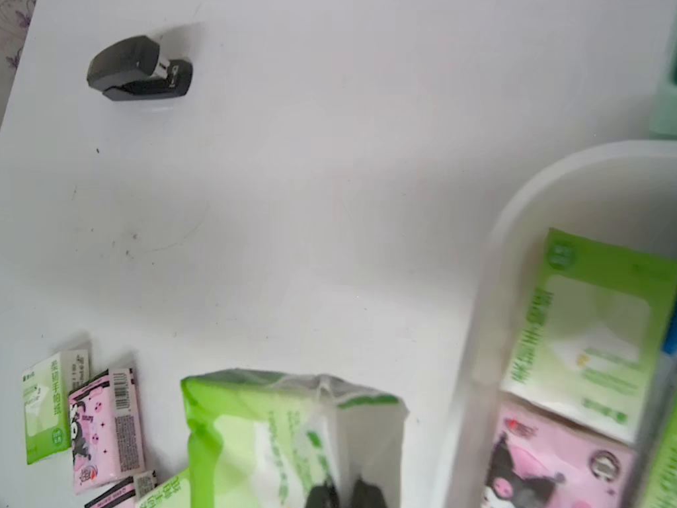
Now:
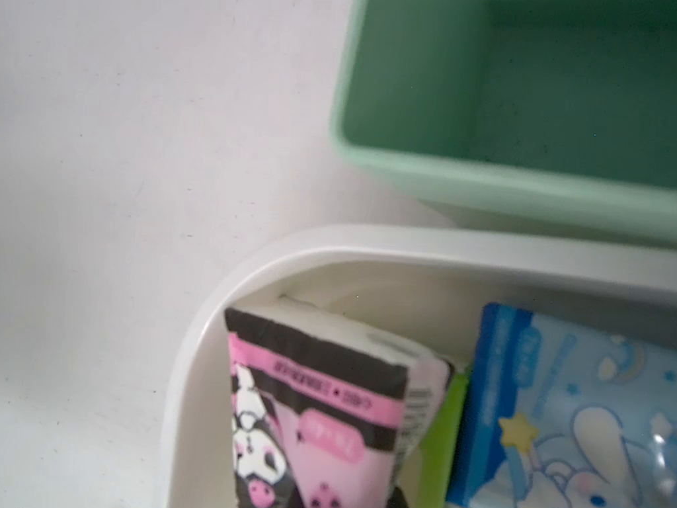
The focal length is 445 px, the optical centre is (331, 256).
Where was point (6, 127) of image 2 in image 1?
[230, 115]
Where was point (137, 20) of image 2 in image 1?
[363, 41]
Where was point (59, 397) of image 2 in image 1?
[269, 317]
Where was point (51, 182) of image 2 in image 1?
[273, 155]
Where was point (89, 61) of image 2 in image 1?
[316, 69]
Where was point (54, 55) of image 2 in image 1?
[282, 63]
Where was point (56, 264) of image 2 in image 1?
[273, 216]
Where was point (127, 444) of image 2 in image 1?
[335, 350]
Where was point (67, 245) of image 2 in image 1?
[285, 202]
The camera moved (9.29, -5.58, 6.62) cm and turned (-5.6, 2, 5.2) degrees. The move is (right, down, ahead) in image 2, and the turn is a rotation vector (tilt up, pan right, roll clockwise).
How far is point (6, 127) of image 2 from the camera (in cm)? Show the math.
Match in image 1: (230, 115)
Lens distortion: small, but non-square pixels can throw off triangulation
Estimated depth ≈ 26.3 cm
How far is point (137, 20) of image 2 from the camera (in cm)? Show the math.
Match in image 1: (363, 41)
Lens distortion: small, but non-square pixels can throw off triangulation
Estimated depth ≈ 21.8 cm
